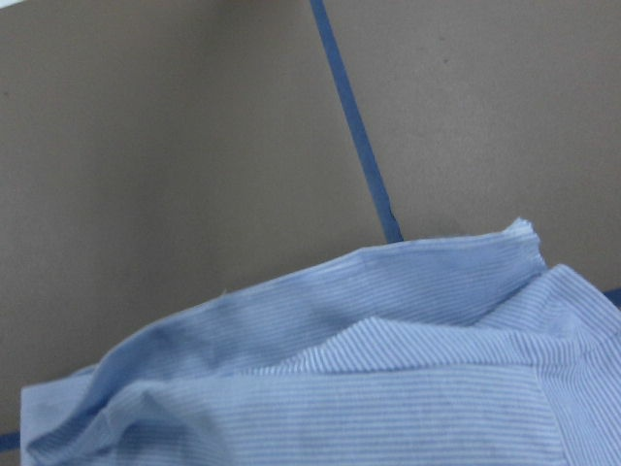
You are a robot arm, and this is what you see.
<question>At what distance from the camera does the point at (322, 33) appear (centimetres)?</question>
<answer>34.9 cm</answer>
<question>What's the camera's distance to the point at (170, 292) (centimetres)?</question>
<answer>28.7 cm</answer>
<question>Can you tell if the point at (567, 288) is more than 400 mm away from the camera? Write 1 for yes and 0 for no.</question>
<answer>0</answer>
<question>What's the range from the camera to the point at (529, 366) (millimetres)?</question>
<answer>211 mm</answer>
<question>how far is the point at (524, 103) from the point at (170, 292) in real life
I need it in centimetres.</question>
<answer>26.2 cm</answer>
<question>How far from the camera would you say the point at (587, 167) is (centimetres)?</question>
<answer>27.2 cm</answer>
